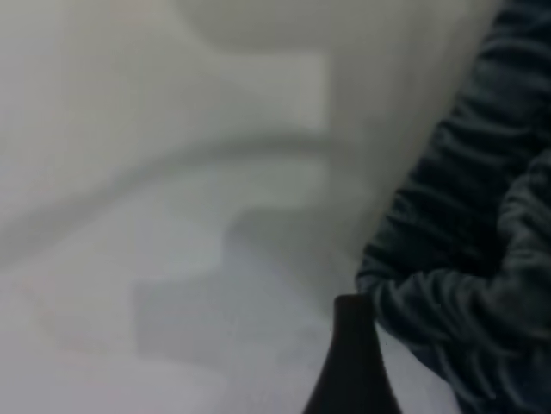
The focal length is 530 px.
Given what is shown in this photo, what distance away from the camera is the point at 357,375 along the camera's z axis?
91 mm

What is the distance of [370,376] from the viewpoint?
92 millimetres

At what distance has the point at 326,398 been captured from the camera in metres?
0.085

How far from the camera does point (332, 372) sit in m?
0.093

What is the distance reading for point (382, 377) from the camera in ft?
0.294

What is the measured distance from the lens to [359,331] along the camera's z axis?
0.106 meters
